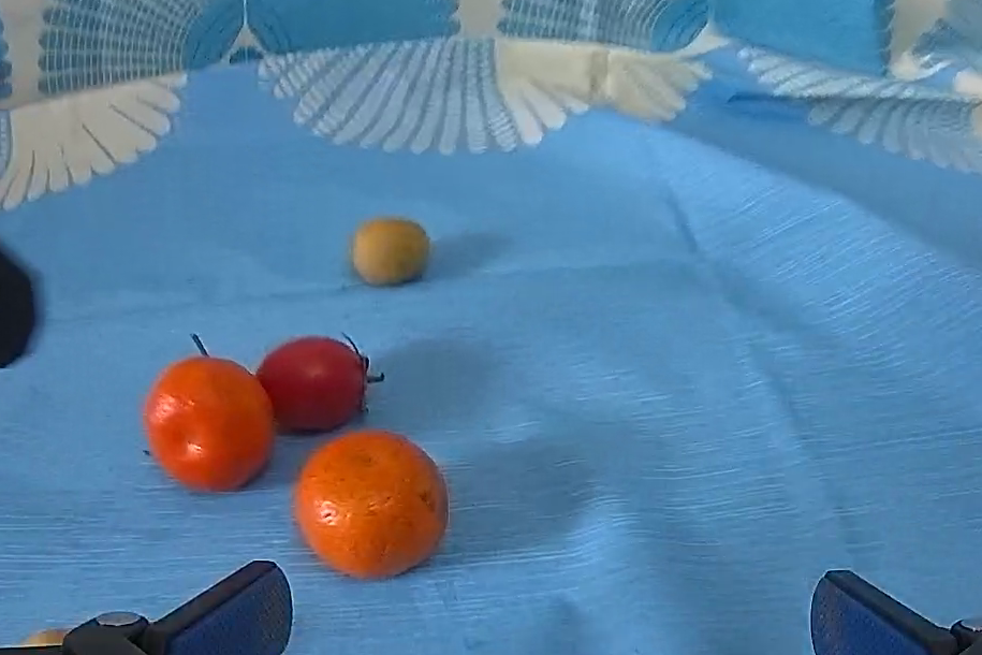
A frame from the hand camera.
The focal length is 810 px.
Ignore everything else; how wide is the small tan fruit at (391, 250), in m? roughly 0.029 metres
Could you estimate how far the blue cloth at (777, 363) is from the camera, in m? Close to 0.258 metres.
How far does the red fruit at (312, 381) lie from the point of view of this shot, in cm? I'd estimate 22.1 centimetres.
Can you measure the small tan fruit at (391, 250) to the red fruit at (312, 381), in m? ~0.074 metres
